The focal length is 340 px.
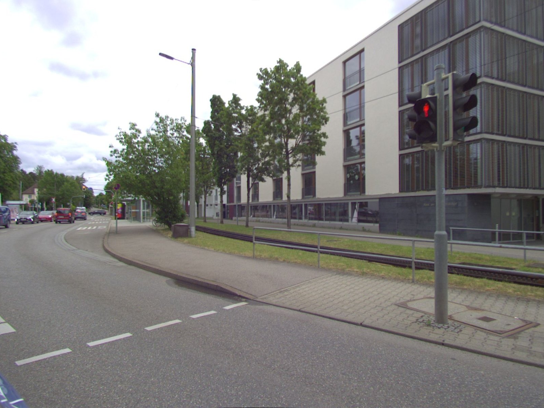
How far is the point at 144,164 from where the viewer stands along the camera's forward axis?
2034 cm

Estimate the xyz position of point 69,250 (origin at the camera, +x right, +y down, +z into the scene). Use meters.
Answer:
(-8.64, 1.90, 14.11)

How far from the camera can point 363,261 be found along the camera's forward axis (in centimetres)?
995

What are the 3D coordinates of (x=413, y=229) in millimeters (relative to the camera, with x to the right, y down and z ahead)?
(7852, 1394, 19220)

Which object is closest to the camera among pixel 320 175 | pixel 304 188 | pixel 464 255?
pixel 464 255

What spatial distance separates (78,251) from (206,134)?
21.1 metres

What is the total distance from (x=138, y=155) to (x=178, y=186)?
11.1ft

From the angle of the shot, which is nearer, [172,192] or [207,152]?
[172,192]

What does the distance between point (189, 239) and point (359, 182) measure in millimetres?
16927

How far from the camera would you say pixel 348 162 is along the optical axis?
86.6ft

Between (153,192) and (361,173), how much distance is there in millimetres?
17004

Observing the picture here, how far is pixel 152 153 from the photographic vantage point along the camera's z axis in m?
19.2

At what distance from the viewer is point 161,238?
17.4m

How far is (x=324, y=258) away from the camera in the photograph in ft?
33.8

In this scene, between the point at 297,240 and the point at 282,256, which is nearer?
the point at 282,256

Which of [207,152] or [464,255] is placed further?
[207,152]

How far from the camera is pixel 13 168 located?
7013 cm

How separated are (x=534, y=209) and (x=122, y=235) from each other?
22.9 metres

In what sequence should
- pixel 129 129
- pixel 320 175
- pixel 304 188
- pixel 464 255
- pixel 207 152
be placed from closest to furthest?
pixel 464 255
pixel 129 129
pixel 320 175
pixel 304 188
pixel 207 152

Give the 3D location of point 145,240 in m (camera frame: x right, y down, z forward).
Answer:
(-6.22, 1.72, 16.38)

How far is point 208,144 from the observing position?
3346cm

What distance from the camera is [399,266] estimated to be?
1071 centimetres

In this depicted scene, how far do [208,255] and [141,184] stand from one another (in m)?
12.0
